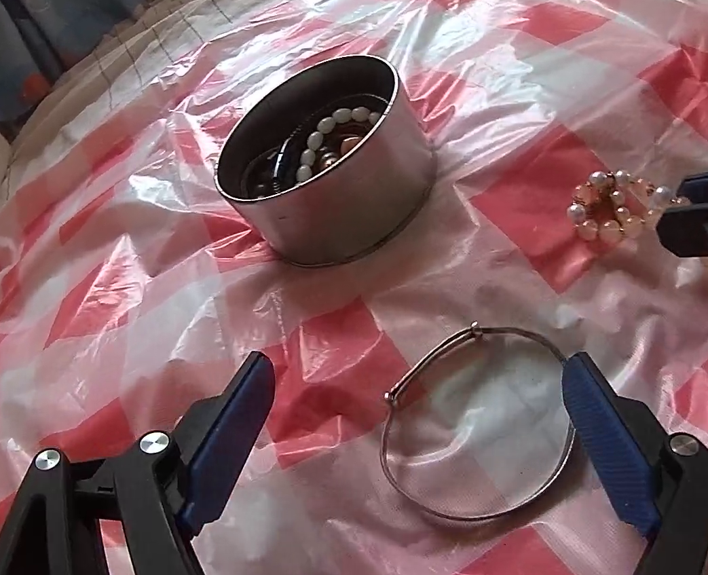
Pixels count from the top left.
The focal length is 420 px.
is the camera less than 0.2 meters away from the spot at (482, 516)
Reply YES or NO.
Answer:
YES
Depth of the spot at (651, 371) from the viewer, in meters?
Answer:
about 0.106 meters
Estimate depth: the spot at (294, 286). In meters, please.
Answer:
about 0.184 meters
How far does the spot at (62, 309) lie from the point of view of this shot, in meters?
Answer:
about 0.207 meters
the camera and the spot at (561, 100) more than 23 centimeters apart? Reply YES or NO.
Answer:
NO
